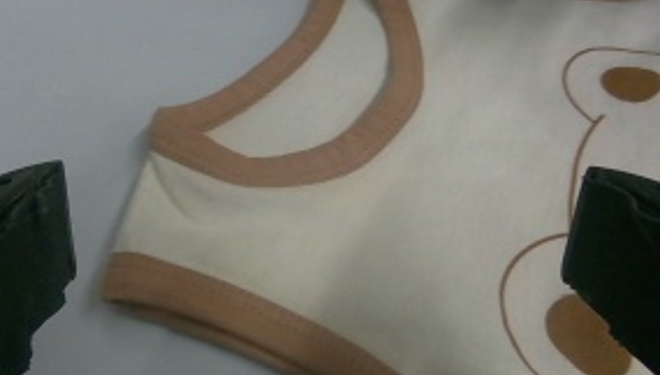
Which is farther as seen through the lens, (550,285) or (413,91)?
(413,91)

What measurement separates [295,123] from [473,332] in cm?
8.3

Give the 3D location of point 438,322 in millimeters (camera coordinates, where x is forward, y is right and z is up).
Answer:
(145, 30, -37)

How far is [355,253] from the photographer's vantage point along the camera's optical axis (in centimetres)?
15.0

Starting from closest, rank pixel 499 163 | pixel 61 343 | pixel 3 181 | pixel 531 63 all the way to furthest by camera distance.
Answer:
1. pixel 3 181
2. pixel 61 343
3. pixel 499 163
4. pixel 531 63

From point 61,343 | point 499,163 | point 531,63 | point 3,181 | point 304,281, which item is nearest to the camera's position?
point 3,181

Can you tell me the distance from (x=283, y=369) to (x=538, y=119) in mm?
128

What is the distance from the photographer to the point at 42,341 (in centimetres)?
12.1

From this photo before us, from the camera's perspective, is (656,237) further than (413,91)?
No

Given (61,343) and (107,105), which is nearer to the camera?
(61,343)

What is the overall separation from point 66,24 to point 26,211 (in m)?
0.13

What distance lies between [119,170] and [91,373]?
0.06 m

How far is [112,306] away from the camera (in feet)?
0.42

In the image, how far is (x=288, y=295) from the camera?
0.14m

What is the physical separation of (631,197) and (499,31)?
0.15m

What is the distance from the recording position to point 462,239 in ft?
0.52

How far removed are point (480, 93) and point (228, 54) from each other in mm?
94

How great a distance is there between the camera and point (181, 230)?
0.14 metres

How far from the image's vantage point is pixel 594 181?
86 mm

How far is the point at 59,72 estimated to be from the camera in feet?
0.53

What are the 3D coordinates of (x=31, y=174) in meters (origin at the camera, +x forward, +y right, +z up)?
(0.077, -0.049, 0.002)

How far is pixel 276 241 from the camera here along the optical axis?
147 mm

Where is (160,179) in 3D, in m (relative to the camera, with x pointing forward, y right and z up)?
(0.148, -0.051, 0.002)
